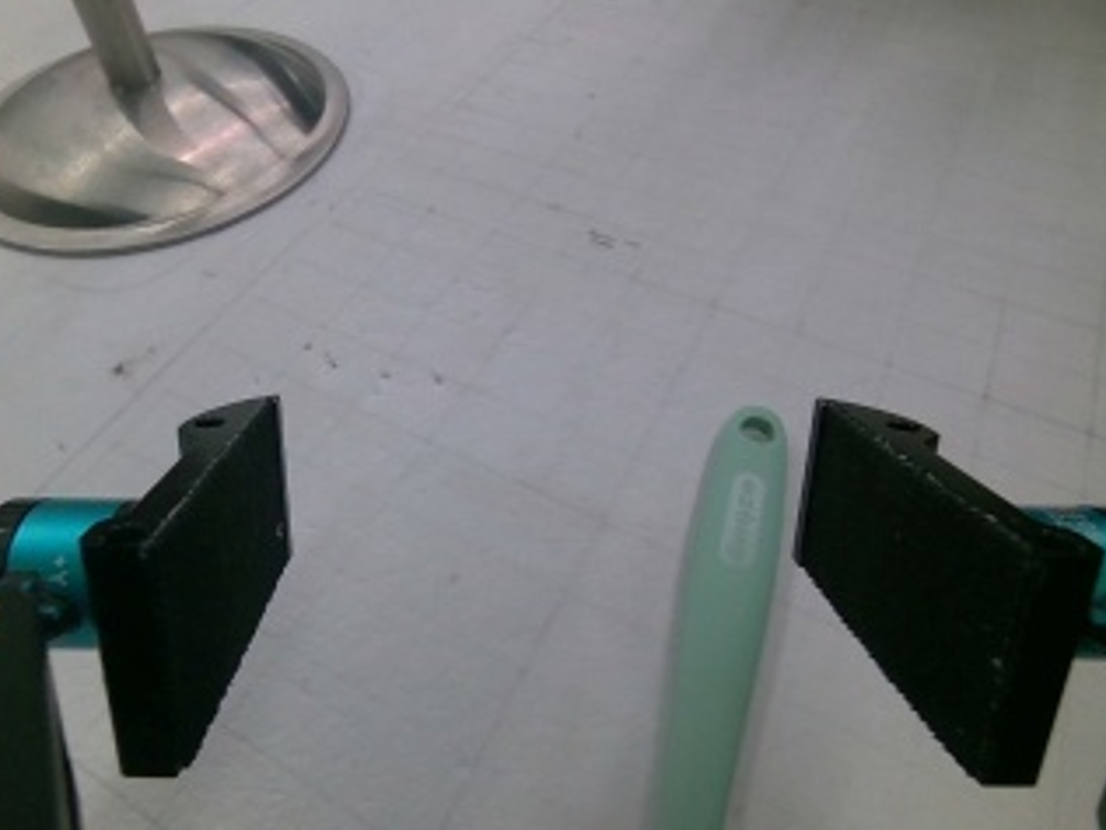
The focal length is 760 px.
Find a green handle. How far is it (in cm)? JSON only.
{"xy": [733, 537], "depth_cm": 17.2}
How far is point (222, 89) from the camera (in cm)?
29.3
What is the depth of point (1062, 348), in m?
0.203
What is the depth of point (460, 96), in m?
0.296
